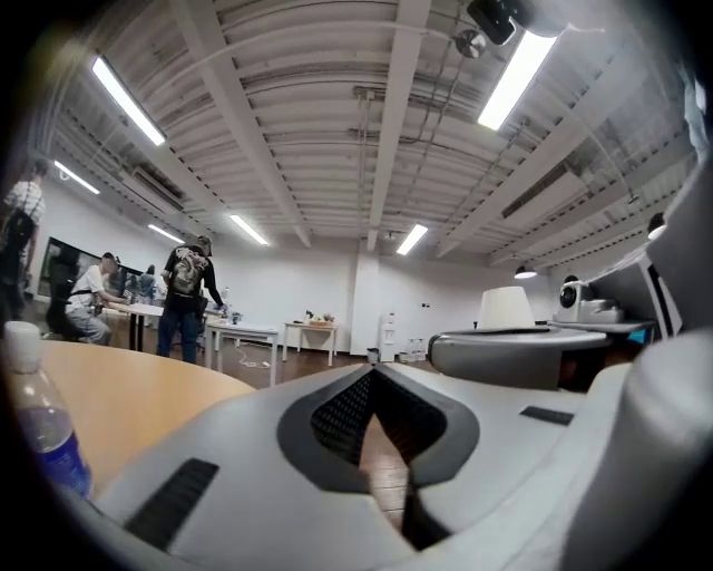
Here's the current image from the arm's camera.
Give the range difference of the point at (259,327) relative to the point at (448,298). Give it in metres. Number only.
-2.31
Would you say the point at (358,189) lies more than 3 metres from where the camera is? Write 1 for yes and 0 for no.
0
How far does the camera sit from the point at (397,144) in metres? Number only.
1.30
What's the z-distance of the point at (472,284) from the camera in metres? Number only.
3.96
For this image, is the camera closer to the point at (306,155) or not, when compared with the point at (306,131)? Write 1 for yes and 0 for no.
0
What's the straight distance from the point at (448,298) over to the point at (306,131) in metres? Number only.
4.14
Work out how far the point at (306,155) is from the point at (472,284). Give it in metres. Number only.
4.47
